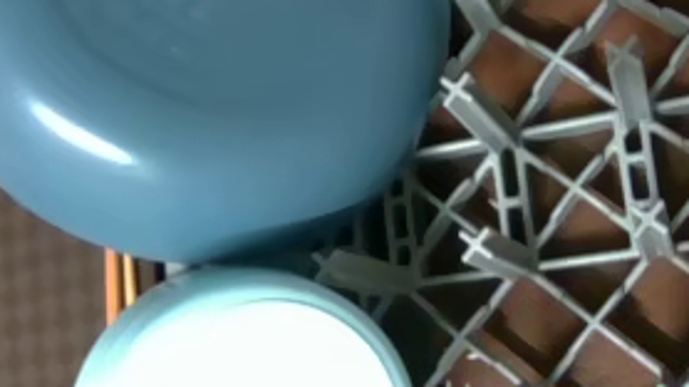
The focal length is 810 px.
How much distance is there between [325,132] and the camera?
27.2cm

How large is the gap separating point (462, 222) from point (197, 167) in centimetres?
12.1

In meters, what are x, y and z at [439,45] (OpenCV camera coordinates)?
(0.036, -0.055, 0.306)

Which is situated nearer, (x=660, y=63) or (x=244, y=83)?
(x=244, y=83)

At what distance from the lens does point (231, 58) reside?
0.866 ft

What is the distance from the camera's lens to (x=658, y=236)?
30.1 cm

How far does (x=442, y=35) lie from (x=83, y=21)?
129 mm

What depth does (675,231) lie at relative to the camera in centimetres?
31.0

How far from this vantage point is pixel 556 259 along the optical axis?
1.065 ft

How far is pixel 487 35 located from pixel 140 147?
0.168 m

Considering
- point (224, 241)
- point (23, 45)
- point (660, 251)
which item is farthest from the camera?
point (660, 251)

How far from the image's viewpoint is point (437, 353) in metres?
0.340

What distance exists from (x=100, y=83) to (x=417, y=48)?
4.38 inches

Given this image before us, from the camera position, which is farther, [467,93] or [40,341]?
[40,341]

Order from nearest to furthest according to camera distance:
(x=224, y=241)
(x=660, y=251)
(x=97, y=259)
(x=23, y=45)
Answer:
(x=23, y=45) → (x=224, y=241) → (x=660, y=251) → (x=97, y=259)

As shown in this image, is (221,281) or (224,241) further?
(224,241)

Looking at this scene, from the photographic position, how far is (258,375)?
0.241 m

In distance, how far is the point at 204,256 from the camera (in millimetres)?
280

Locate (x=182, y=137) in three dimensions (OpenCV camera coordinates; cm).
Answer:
(-5.1, -1.7, 25.5)

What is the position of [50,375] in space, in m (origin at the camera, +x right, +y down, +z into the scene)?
(-0.155, 0.096, 0.422)

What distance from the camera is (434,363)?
0.340m

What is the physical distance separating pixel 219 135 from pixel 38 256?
225 mm

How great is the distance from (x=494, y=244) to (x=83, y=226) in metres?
0.137
